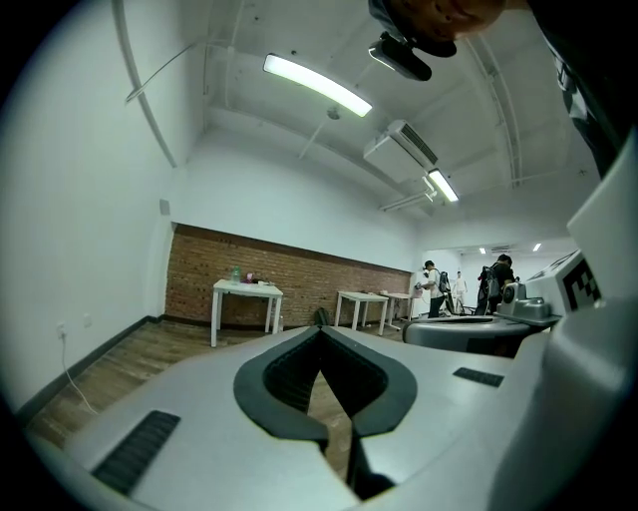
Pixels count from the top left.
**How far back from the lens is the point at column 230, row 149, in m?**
That's 1.981 metres.

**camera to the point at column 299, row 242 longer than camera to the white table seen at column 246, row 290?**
Yes.

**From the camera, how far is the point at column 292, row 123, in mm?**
Looks like 2009 millimetres.

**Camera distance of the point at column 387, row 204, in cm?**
The camera is 355.8 centimetres from the point at column 387, row 204.

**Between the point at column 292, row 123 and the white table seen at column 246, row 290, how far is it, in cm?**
Looks like 264.0 centimetres.

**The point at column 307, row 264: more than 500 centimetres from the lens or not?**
No.

